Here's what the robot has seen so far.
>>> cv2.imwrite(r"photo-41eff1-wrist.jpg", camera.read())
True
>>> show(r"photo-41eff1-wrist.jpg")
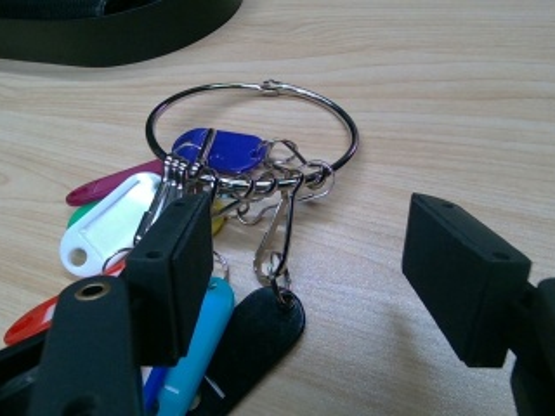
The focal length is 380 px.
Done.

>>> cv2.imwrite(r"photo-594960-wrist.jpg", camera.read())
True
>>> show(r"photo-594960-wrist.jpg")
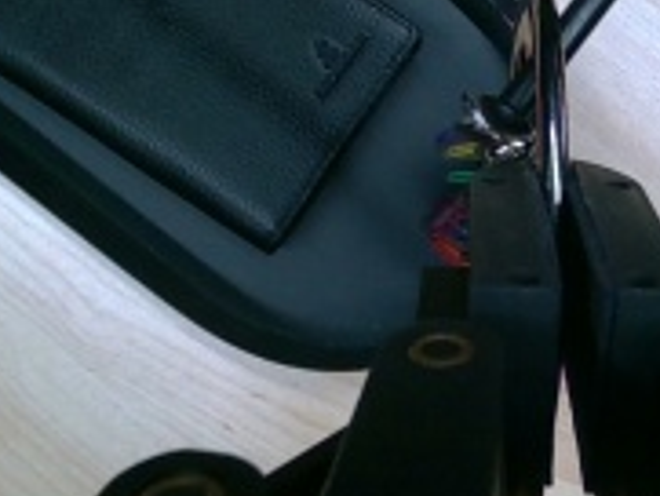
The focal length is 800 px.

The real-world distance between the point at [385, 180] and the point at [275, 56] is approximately 2.3 in.
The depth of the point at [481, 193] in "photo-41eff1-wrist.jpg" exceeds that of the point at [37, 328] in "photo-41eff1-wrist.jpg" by 1.6 in.
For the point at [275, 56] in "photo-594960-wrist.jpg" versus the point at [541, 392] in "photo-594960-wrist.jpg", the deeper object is the point at [275, 56] in "photo-594960-wrist.jpg".
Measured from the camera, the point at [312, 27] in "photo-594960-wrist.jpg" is 10.9 in away.
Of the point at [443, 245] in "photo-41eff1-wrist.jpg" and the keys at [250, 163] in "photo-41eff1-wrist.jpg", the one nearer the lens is the point at [443, 245] in "photo-41eff1-wrist.jpg".
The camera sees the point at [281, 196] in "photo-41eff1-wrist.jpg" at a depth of 5.2 in.
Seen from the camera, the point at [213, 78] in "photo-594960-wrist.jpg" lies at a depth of 11.1 in.
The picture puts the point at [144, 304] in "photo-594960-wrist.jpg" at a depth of 12.1 in.
